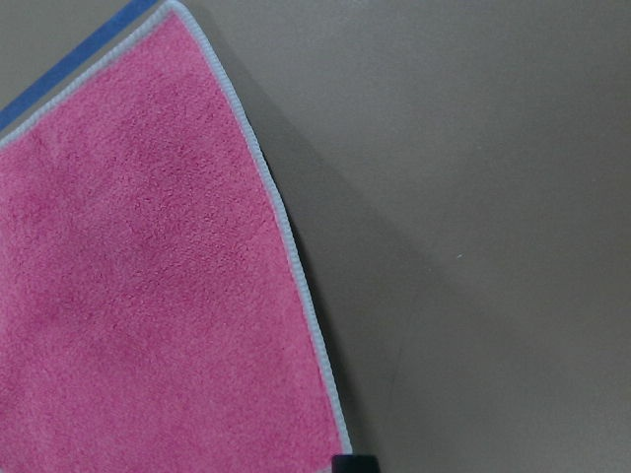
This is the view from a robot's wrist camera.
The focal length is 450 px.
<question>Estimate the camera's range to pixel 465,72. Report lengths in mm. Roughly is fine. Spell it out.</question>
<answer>two hundred thirteen millimetres</answer>
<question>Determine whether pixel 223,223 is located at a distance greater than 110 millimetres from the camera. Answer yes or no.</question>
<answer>yes</answer>
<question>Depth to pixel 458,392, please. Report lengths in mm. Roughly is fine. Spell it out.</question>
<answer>two hundred sixteen millimetres</answer>
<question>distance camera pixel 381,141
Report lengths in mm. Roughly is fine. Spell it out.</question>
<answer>two hundred twenty-two millimetres</answer>
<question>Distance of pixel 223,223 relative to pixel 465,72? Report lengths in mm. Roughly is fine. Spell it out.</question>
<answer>one hundred forty millimetres</answer>
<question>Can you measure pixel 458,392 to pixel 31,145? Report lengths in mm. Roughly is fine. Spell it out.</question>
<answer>two hundred seventy millimetres</answer>
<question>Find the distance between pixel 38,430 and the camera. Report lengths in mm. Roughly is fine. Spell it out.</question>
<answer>two hundred sixty-one millimetres</answer>
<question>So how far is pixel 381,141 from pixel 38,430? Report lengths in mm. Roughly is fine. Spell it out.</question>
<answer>two hundred fifty-one millimetres</answer>
